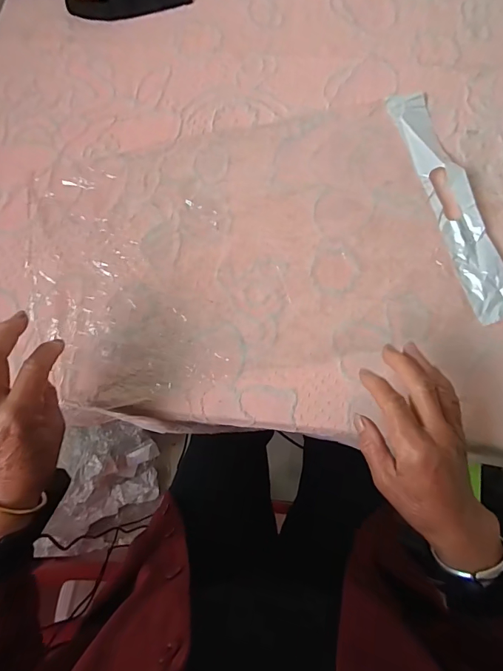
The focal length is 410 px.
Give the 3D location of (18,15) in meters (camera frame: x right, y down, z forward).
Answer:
(-0.307, -0.420, 0.556)

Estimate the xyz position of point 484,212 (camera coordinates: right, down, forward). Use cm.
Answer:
(26.6, -14.0, 46.4)

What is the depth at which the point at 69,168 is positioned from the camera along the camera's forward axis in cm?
49.1

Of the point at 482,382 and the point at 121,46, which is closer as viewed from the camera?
the point at 482,382

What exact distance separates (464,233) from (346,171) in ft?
0.49

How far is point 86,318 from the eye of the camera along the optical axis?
0.43m

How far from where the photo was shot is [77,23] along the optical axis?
55.7cm

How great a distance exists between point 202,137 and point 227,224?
0.12m

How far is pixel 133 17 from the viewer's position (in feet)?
1.85

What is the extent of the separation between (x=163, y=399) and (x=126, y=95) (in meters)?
0.39

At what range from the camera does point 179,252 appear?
456 millimetres

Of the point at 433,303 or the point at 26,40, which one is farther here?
the point at 26,40

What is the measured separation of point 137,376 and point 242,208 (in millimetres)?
219

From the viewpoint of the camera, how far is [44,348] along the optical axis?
13.34 inches

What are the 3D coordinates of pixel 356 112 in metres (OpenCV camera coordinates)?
(0.128, -0.273, 0.505)

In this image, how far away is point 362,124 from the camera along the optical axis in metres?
0.50

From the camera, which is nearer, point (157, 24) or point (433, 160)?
point (433, 160)

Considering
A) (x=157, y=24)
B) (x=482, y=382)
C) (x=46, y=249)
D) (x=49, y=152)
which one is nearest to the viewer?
(x=482, y=382)

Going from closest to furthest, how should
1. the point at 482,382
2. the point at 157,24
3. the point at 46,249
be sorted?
the point at 482,382
the point at 46,249
the point at 157,24

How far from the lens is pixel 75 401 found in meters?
0.41

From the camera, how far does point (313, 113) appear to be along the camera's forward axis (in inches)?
19.92

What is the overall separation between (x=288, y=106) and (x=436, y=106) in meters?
0.18

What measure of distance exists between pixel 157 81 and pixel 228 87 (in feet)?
0.30
